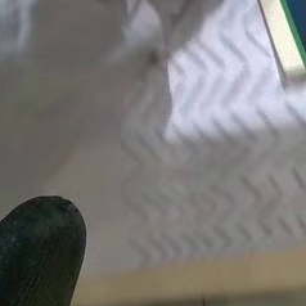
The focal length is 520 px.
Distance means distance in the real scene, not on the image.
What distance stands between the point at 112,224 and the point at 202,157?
0.110m

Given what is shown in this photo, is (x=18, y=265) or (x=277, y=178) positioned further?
(x=277, y=178)

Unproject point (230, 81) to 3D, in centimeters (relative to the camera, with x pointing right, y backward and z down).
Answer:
(6.0, -39.9, -5.4)

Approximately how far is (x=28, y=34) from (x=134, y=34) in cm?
10.3

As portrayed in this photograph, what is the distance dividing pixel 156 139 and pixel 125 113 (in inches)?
1.18

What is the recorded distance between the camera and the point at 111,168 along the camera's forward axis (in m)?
0.415

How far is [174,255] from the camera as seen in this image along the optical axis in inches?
20.44

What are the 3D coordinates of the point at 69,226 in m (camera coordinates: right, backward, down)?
(-0.015, -0.098, 0.014)

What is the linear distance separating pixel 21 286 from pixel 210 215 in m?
0.400

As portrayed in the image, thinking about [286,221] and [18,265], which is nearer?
[18,265]

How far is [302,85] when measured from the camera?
389mm

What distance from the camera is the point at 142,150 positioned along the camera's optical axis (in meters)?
0.404

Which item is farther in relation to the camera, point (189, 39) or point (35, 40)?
point (189, 39)

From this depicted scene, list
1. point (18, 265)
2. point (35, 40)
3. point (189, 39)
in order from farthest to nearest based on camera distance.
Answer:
point (189, 39), point (35, 40), point (18, 265)

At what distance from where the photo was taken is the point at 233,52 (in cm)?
40.9

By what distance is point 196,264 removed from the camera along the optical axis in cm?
54.7

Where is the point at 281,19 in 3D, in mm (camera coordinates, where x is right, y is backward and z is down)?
(101, -409, -104)

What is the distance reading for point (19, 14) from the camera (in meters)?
0.265

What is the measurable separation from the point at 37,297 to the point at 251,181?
365 millimetres

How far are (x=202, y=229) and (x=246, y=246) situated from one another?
6.0 centimetres

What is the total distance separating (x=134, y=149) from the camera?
15.88 inches

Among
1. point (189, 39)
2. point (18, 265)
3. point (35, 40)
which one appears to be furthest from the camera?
point (189, 39)

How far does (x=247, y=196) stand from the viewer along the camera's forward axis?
17.46 inches
